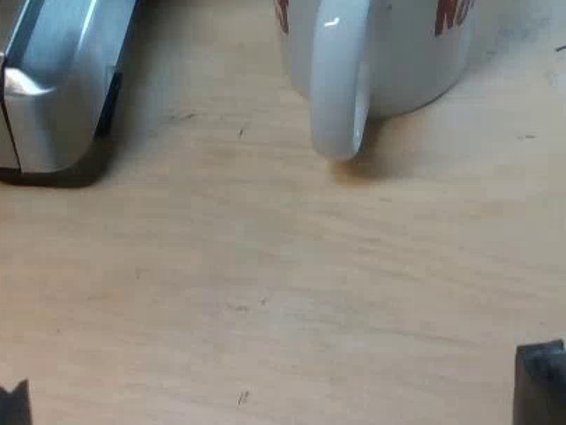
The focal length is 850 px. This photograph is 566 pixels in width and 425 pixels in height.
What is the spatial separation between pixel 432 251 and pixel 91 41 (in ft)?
0.51

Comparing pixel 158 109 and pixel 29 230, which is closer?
pixel 29 230

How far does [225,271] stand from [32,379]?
0.262 feet

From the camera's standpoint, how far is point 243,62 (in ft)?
1.25

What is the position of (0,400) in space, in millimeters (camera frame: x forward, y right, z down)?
(98, -33, 22)

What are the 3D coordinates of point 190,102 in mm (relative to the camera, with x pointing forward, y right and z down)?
(369, -40, -48)

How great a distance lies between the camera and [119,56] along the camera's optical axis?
36.1 centimetres

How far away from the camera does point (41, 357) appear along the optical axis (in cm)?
30.5

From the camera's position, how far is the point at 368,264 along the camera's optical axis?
0.32 metres

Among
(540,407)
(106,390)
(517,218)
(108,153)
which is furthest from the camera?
(108,153)

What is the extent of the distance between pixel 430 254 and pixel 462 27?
89 mm

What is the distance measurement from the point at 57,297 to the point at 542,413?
9.75 inches

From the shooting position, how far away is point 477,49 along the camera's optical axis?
372 millimetres

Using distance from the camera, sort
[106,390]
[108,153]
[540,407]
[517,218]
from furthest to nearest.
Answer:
[108,153] > [517,218] > [106,390] > [540,407]

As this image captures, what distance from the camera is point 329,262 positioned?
318mm

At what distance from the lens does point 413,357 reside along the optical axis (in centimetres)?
29.4

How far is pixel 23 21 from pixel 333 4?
0.12m

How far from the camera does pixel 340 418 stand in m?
0.28

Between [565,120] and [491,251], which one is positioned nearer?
[491,251]

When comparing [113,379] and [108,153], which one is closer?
[113,379]

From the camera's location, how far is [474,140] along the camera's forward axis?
1.132 feet

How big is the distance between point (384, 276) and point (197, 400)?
0.267 ft

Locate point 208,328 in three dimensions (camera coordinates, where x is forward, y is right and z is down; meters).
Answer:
(0.306, -0.027, 0.042)
